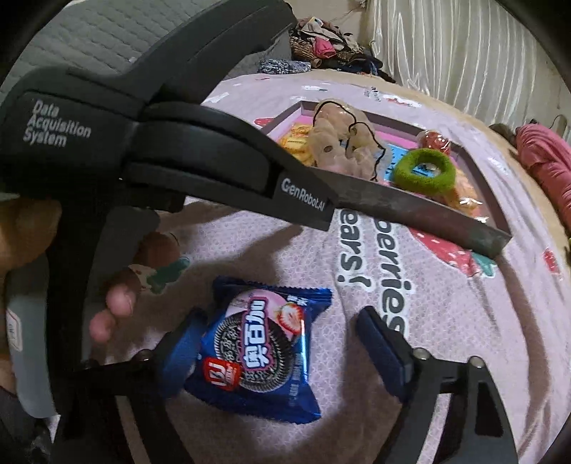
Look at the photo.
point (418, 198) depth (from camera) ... 15.8 cm.
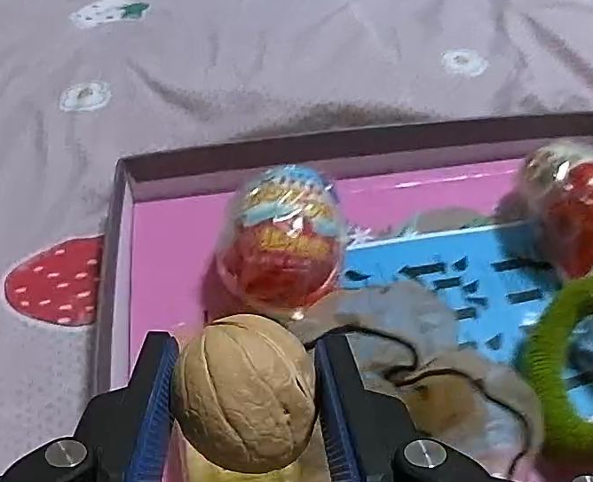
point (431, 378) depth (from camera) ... 16.9 cm.
